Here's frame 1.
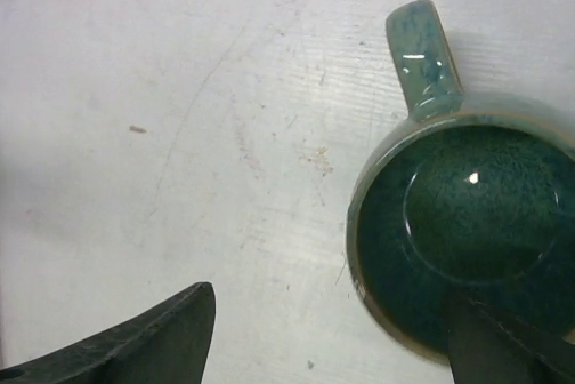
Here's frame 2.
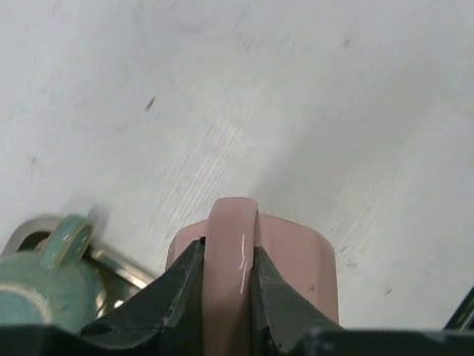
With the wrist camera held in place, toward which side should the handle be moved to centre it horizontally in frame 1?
left
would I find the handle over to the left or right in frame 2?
left
